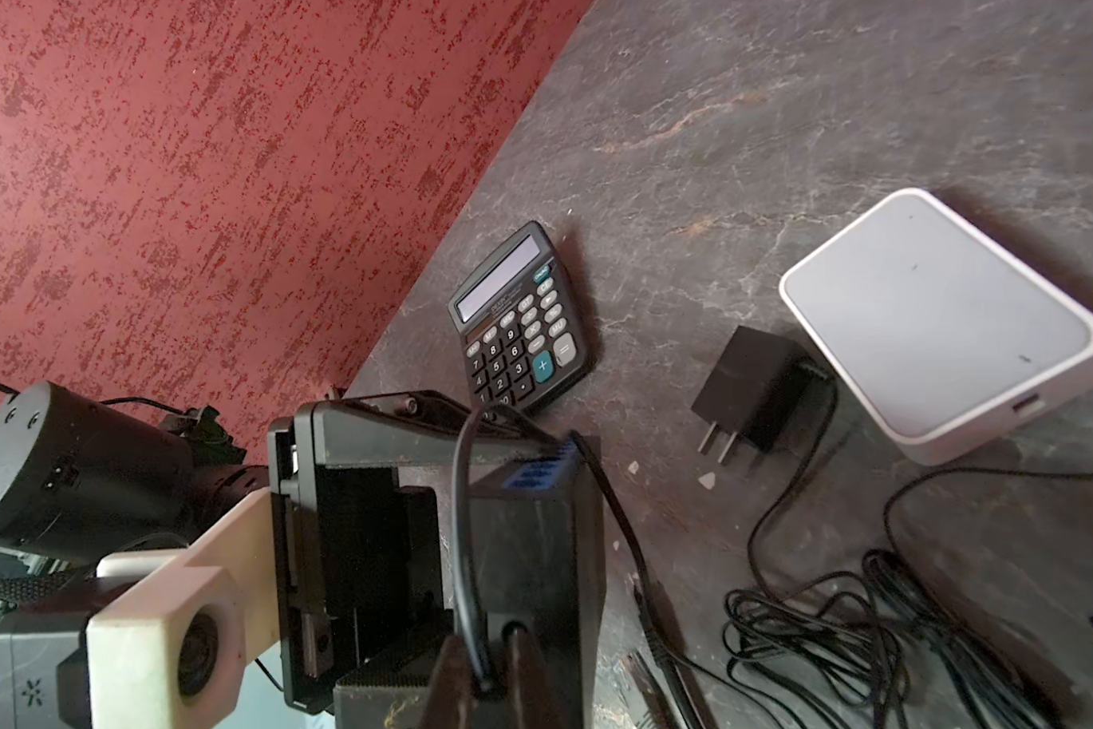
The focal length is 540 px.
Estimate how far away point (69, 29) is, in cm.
55.6
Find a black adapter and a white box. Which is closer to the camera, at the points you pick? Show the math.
Black adapter: at (765, 367), depth ≈ 25.8 cm
White box: at (951, 338), depth ≈ 20.8 cm
Comparison: 20.8 < 25.8
Answer: white box
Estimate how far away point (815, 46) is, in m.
0.36
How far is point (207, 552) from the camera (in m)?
0.16
